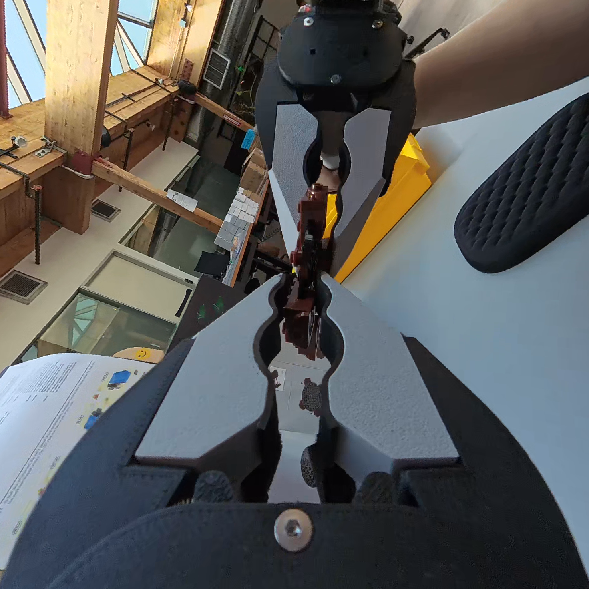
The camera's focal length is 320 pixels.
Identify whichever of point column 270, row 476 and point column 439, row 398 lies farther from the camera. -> point column 270, row 476
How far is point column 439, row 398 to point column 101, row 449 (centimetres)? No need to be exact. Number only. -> 7
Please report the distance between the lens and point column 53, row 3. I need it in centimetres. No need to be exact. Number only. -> 349
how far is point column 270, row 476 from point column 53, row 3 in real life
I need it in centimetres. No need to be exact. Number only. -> 509
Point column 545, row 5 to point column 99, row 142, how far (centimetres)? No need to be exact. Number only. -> 538
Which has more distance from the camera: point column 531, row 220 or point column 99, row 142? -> point column 99, row 142
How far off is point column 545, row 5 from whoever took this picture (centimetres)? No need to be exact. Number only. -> 26
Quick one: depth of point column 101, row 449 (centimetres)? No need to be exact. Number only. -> 7
